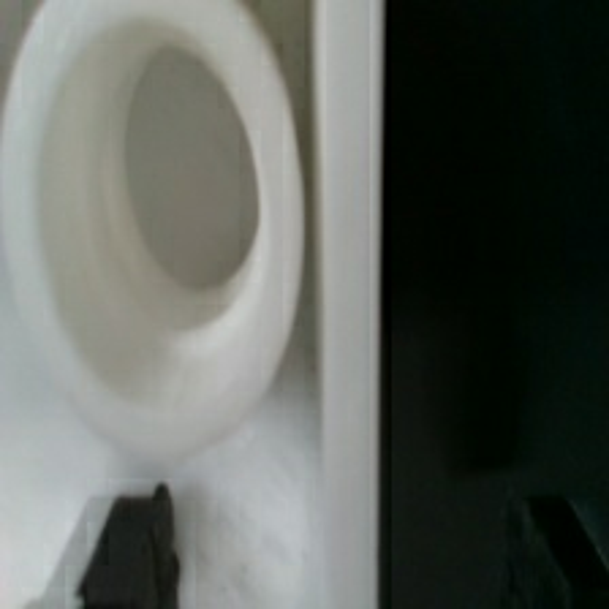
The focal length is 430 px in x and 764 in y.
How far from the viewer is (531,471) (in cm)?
9.6

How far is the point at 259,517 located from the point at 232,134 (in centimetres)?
4.6

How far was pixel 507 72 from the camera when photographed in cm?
8.0

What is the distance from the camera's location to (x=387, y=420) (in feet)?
0.299

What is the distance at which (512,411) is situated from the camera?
93 mm

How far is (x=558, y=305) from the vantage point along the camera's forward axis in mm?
89

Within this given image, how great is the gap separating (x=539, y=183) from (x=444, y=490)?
0.041 metres

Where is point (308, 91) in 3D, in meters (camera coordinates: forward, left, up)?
(0.077, 0.000, 0.021)

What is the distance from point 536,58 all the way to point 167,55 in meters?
0.066

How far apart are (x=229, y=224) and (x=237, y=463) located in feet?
0.097

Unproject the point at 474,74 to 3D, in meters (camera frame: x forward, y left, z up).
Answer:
(0.079, -0.030, 0.023)

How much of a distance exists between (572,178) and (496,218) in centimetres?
1.5

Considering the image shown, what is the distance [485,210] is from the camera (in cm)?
8.4

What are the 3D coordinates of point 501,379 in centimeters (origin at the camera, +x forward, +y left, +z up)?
(9.1, -4.1, -1.0)

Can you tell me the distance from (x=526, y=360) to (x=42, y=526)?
10.4cm

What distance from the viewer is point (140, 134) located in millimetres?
75

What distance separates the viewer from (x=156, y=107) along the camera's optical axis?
0.075m

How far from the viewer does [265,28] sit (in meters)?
0.075
